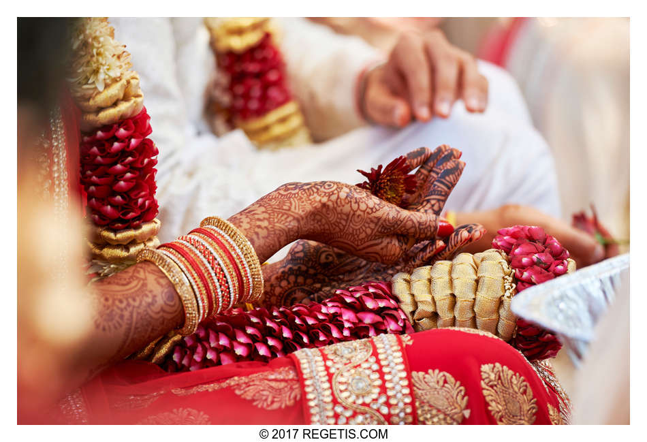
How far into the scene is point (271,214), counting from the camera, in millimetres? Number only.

654

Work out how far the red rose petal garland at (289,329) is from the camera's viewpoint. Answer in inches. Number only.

25.6

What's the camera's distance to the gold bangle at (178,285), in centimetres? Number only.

59.7

